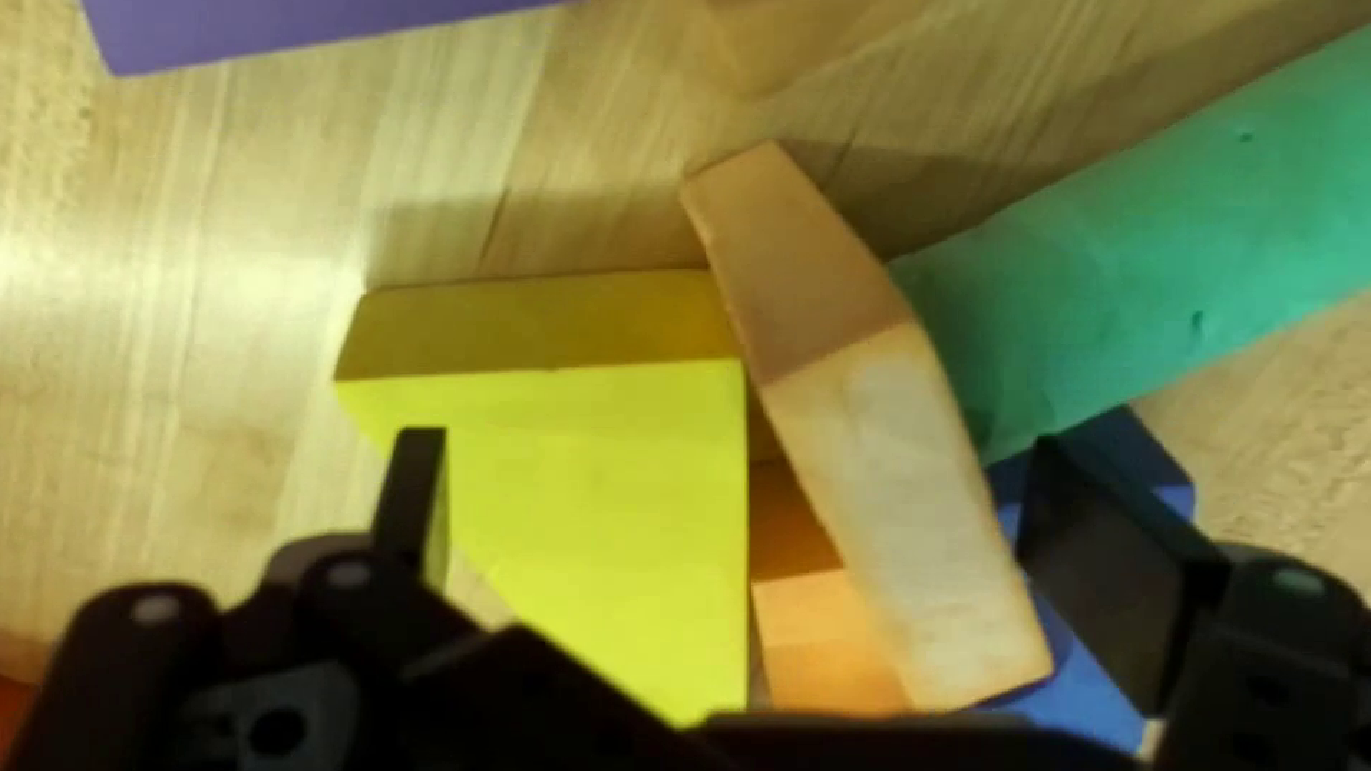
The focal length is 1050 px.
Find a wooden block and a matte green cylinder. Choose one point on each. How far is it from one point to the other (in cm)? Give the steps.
Wooden block: at (841, 360), depth ≈ 13.8 cm
Matte green cylinder: at (1287, 199), depth ≈ 16.0 cm
Gap in the image plane ≈ 7.7 cm
Depth gap = 16.0 - 13.8 = 2.2 cm
Distance = √(gap in the image plane² + depth gap²) = √(7.7² + 2.2²) = 8.0 cm
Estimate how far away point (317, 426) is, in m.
0.240
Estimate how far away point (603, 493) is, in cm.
20.0
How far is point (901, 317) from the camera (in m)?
0.137
